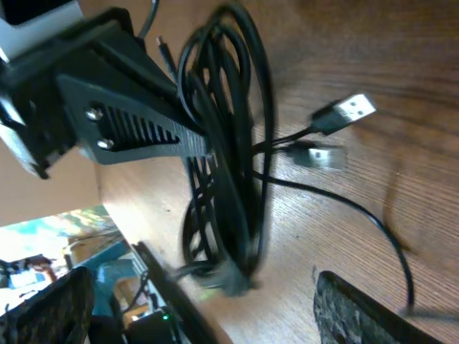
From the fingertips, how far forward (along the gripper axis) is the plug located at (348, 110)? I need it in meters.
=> 0.11 meters
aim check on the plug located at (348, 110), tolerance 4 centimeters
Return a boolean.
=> false
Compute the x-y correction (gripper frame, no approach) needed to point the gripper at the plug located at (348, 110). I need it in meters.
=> right 0.08 meters, up 0.03 meters
